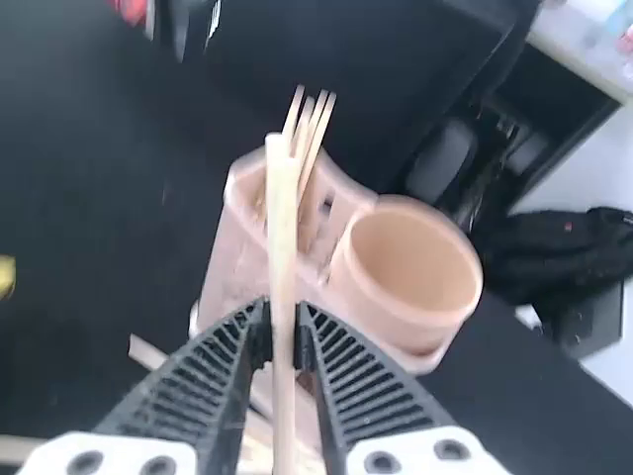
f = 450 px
<question>Compare the depth of pixel column 45, row 167 and pixel column 418, row 34; which is closer to the camera?</question>
<answer>Pixel column 45, row 167.</answer>
<question>Quick check: how far is pixel column 72, row 348 from pixel column 625, row 133 in cm? Don't use digits.</question>
<answer>One hundred thirty-three centimetres.</answer>
<question>Let me check the distance from pixel column 194, row 210 to pixel column 418, row 34. Give it in cm. Don't use digits.</question>
<answer>Thirty-six centimetres.</answer>
<question>What's the depth to pixel column 72, row 348 in cm? Don't use digits.</question>
<answer>Thirty-two centimetres.</answer>
<question>Do you think pixel column 625, row 133 or pixel column 55, row 124 is closer to the camera?</question>
<answer>Pixel column 55, row 124.</answer>
<question>I'd like to know the distance between pixel column 41, row 80 and pixel column 55, row 124. Give it in cm. Don't use digits.</question>
<answer>Six centimetres.</answer>
<question>Compute the depth of pixel column 194, row 210 in camera coordinates. Give it in cm. Don't use digits.</question>
<answer>Forty-two centimetres.</answer>
<question>If I'm looking through this camera, how far away is pixel column 41, row 80 in cm? Don't use digits.</question>
<answer>Forty-five centimetres.</answer>
